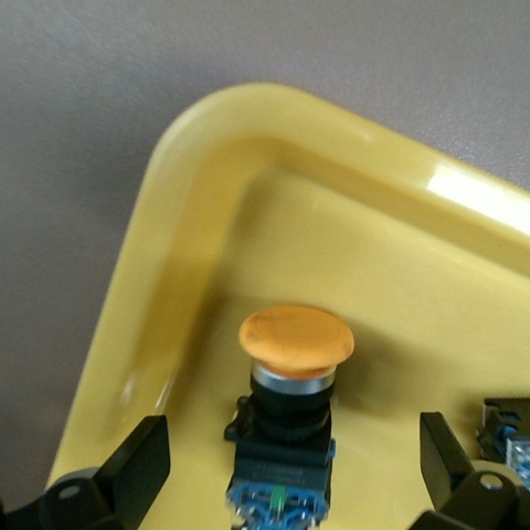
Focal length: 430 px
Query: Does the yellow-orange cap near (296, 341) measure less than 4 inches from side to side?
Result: yes
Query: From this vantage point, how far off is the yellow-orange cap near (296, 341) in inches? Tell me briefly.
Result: It's about 5.5 inches away.
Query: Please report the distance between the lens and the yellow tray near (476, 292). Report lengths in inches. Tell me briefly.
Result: The yellow tray near (476, 292) sits about 6.3 inches away.
